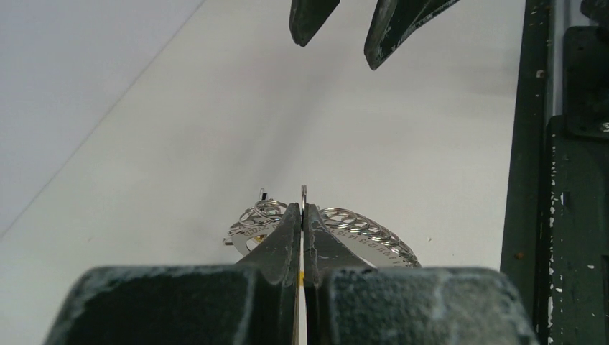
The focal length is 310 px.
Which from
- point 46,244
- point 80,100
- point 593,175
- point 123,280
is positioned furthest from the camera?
point 80,100

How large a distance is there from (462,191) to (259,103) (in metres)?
0.341

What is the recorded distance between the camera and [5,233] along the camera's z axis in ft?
1.656

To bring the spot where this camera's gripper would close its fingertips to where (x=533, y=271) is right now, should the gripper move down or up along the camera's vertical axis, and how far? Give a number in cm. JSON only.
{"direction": "down", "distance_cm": 7.8}

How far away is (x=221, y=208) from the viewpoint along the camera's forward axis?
42.9 cm

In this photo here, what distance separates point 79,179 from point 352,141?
47.5 cm

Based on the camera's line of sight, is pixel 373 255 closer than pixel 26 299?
Yes

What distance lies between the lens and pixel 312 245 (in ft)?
0.303

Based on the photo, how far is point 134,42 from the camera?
64.2cm

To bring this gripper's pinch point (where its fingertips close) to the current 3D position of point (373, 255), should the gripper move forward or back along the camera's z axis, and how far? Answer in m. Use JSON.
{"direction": "forward", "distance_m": 0.023}

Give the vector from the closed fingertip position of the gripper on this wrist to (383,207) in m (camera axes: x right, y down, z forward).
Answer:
(0.094, 0.021, 0.221)

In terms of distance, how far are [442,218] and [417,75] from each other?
0.773 ft

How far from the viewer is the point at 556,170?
1.118 ft

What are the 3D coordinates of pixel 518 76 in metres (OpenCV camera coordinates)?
(0.294, -0.137, 0.426)

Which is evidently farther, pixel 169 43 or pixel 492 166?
pixel 169 43

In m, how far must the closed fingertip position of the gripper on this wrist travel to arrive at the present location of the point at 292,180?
0.275

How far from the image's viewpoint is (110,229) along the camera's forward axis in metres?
0.458

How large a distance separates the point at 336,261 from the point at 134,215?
1.524 feet

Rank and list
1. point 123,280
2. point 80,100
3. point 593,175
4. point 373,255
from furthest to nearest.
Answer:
point 80,100
point 593,175
point 373,255
point 123,280

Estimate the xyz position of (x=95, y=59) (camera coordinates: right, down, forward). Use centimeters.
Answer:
(-40.1, -21.9, 58.0)

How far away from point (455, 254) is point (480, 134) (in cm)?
16.3

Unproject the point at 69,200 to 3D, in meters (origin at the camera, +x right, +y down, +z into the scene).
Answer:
(-0.397, 0.043, 0.512)

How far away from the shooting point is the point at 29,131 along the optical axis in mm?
509

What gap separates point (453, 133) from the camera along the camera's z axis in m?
0.402

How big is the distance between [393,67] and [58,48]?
565 mm

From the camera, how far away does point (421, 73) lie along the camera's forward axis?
0.471m

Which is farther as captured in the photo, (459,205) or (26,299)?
(26,299)
